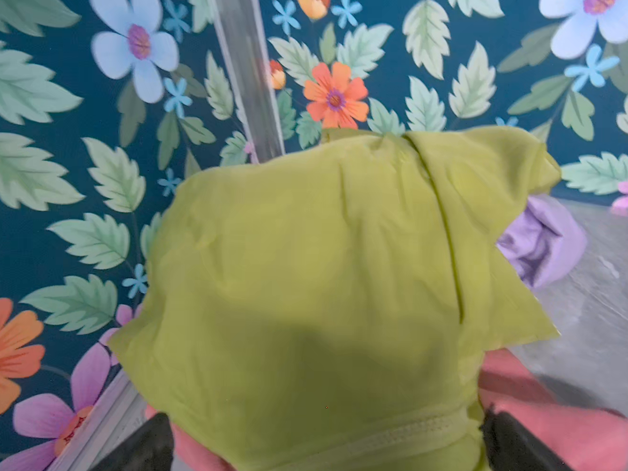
1. how much do i slide the jaws over and up or down so they're lined up on the coral-pink cloth at (587, 437)
0.156 metres right, then 0.094 metres down.
2. what is distance of the small lilac cloth at (543, 240) to the camera
0.255 metres.
3. Can you confirm the jaws are lined up with the yellow-green garment at (334, 296) to within 0.013 metres?
No.
4. Tell me the along-axis distance from the gripper's tips to the yellow-green garment at (334, 296).
0.100 metres.
5. The small lilac cloth at (543, 240) is to the right of the end effector, true?
Yes.
6. From where this photo was taken, how far away is the coral-pink cloth at (587, 437)?
0.193 metres.
